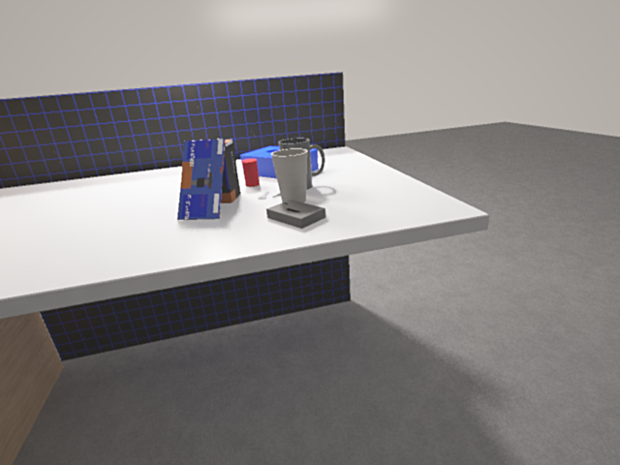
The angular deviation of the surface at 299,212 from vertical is 88 deg.
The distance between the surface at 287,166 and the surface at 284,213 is 11.2 cm.
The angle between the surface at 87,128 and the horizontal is 90 deg.
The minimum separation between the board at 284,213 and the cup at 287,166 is 1.6 cm.
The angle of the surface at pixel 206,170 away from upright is 37 deg.
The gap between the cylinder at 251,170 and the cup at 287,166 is 13.6 cm.
